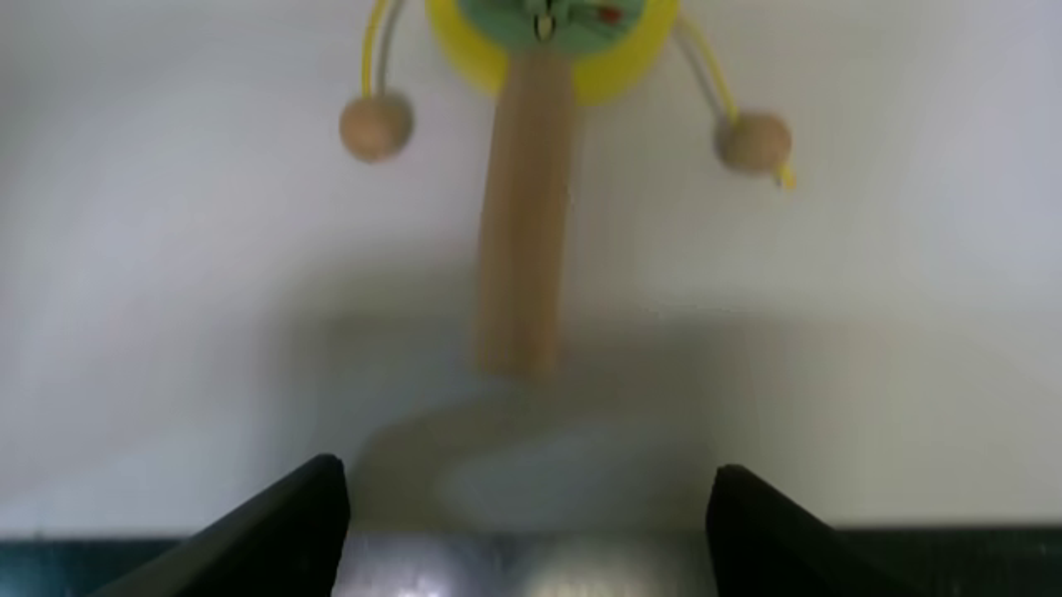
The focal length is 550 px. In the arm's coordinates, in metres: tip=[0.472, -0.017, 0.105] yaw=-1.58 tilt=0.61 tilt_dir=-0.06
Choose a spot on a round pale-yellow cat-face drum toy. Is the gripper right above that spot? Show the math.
Round pale-yellow cat-face drum toy: pixel (551, 52)
Where the gripper would land: (529, 470)
Offset right in the image ≈ 0.002 m
Offset up in the image ≈ 0.076 m
Image right, in the arm's axes = (cos(yaw), sin(yaw)) = (cos(-1.58), sin(-1.58)) = (-0.009, -1.000)
Image up, in the arm's axes = (-sin(yaw), cos(yaw)) = (1.000, -0.009)
Move = offset right × image right + offset up × image up = 0.002 × (-0.009, -1.000) + 0.076 × (1.000, -0.009) = (0.076, -0.003) m
Goal = tip + move = (0.472, -0.017) + (0.076, -0.003) = (0.548, -0.020) m
Distance to move = √(0.076² + (-0.003)²) = 0.076 m
Lined up (within 0.02 m)? 0.076 ≥ 0.02, so no
